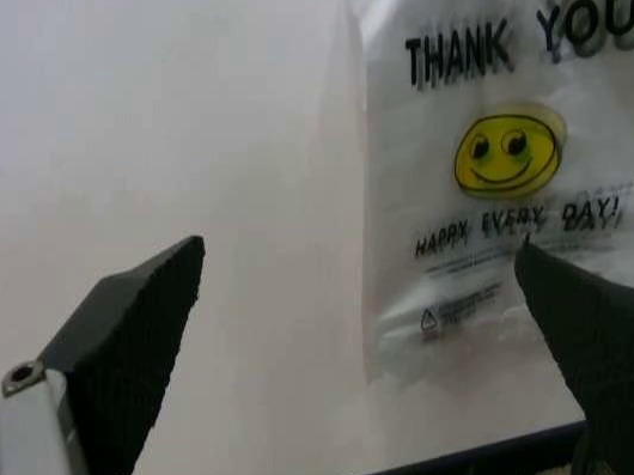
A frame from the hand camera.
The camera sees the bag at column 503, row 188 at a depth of 418 millimeters.
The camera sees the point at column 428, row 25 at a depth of 349 millimeters.
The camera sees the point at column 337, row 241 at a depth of 445 millimeters.
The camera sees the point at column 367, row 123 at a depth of 336 millimeters.
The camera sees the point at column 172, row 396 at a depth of 470 millimeters.
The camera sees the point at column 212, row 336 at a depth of 458 millimeters.
